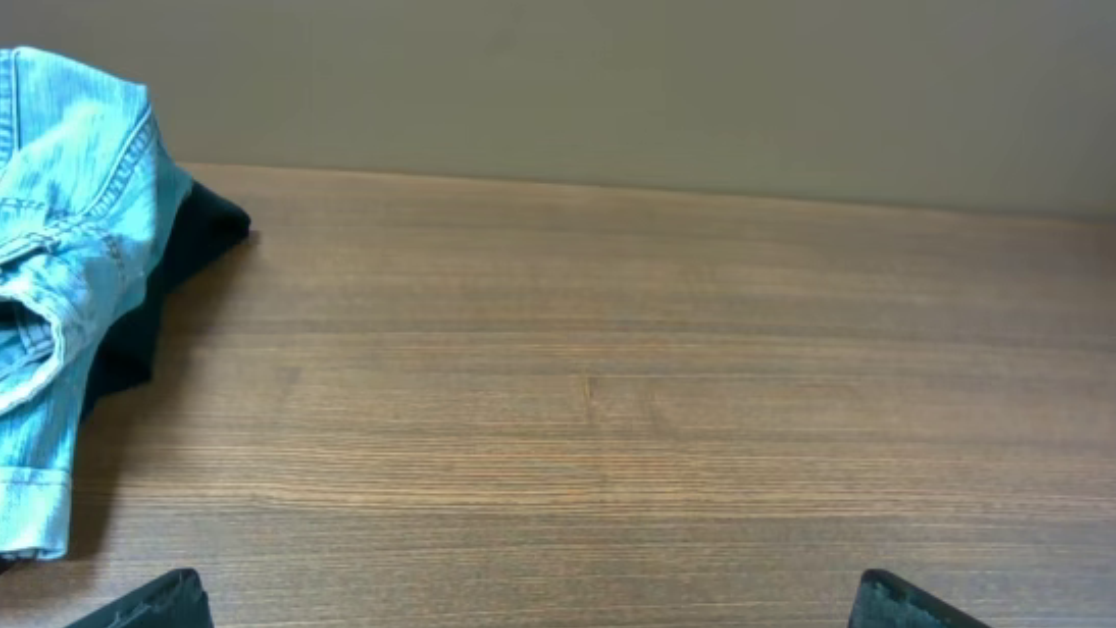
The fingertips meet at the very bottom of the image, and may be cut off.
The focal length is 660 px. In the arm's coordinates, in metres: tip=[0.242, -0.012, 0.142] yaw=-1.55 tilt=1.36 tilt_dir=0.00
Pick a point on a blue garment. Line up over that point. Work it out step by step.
Blue garment: pixel (33, 182)
Spot straight below the gripper: below the image
Offset right in the image ~ -0.252 m
Offset up in the image ~ 0.265 m
Image right, in the arm's axes = (cos(yaw), sin(yaw)) = (cos(-1.55), sin(-1.55)) = (0.021, -1.000)
Image up, in the arm's axes = (-sin(yaw), cos(yaw)) = (1.000, 0.021)
Move = offset right * image right + offset up * image up = -0.252 * (0.021, -1.000) + 0.265 * (1.000, 0.021) = (0.260, 0.258) m
Goal = tip + move = (0.242, -0.012) + (0.260, 0.258) = (0.502, 0.246) m
Length of the move = sqrt(0.260**2 + 0.258**2) = 0.366 m
Lined up to begin with (within 0.02 m)? 0.366 >= 0.02, so no
